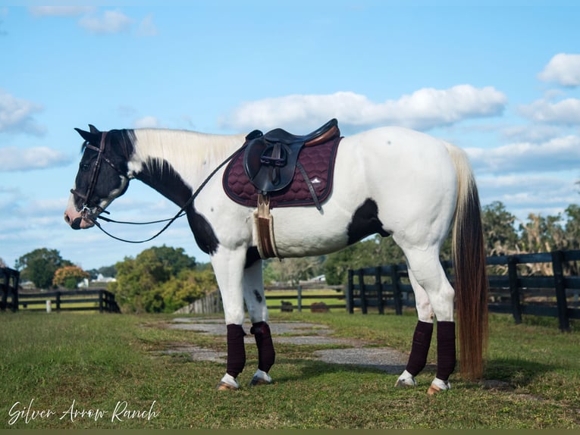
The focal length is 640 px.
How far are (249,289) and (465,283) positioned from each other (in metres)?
2.00

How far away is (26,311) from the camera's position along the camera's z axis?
812 inches

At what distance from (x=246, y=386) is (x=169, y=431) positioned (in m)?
1.75

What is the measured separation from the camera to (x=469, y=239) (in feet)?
17.8

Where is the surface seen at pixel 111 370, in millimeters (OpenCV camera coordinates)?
(-1773, 1520, 6343)

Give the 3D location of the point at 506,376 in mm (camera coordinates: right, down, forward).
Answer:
(2003, 1467, 5892)

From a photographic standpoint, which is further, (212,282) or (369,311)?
(212,282)

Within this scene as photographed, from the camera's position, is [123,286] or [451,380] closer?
[451,380]

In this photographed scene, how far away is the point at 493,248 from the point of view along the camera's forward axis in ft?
102

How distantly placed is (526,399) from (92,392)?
11.6 feet

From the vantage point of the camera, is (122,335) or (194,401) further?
(122,335)

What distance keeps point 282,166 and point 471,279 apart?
6.18 feet

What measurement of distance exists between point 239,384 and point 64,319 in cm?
1002

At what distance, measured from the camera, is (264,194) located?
218 inches

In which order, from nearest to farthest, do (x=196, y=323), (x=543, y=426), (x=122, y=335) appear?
(x=543, y=426)
(x=122, y=335)
(x=196, y=323)

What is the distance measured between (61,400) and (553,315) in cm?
822

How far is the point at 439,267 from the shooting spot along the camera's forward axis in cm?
518

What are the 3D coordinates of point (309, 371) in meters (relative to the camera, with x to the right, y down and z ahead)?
(0.20, 1.56, 6.46)

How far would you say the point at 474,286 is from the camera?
5403 mm

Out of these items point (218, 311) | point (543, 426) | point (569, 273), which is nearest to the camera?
point (543, 426)

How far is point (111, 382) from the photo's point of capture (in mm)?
5808

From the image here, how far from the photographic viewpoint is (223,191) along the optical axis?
573cm

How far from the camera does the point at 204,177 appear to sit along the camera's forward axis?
6.01 meters
